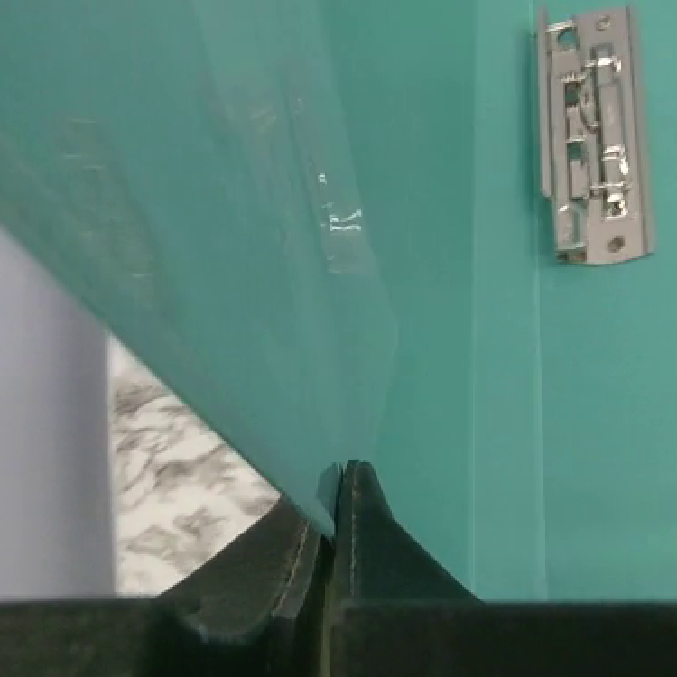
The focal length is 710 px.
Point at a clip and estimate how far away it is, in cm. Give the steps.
Pixel: (591, 132)
Opposite edges: (539, 141), (644, 134)
Apparent size = √((644 - 539)² + (141 - 134)²) = 105 px
Actual size ≈ 3.0 cm
Distance from the camera = focal length × actual size / apparent size = 710 × 3.0 / 105 = 20.3 cm
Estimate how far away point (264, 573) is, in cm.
8.8
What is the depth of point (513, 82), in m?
0.226
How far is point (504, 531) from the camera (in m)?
0.193
